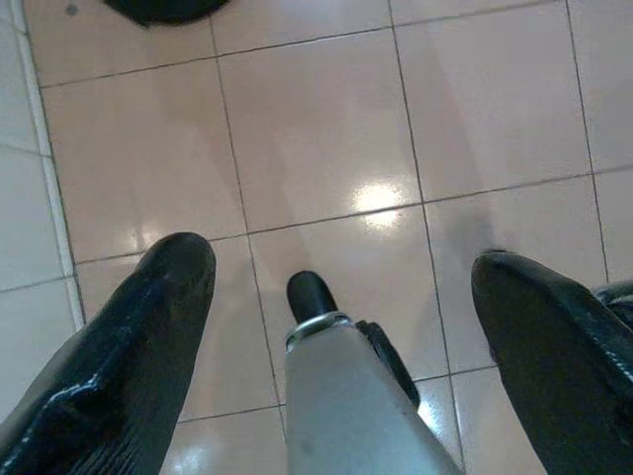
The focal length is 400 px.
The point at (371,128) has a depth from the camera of 25.5 in.
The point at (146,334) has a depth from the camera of 2.5 in.
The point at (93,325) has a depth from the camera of 2.5 in.
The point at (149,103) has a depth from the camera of 25.3 in.
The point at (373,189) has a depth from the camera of 25.7 in.
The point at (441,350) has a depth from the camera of 25.8 in.
